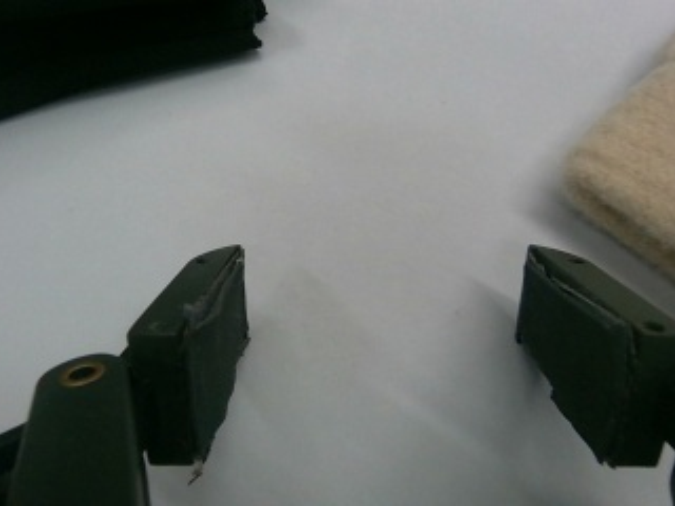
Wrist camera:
[request] Find the depth of point (359, 95). Use cm.
[reply] Roughly 14.9cm.
[request] Find the depth of point (368, 365). Use cm.
[reply] Roughly 10.5cm.
[request] Find the depth of point (576, 348). Use cm.
[reply] Roughly 7.3cm.
[request] Find the depth of point (669, 119). Use cm.
[reply] Roughly 11.1cm.
[request] Find the depth of point (11, 93). Use cm.
[reply] Roughly 15.0cm.
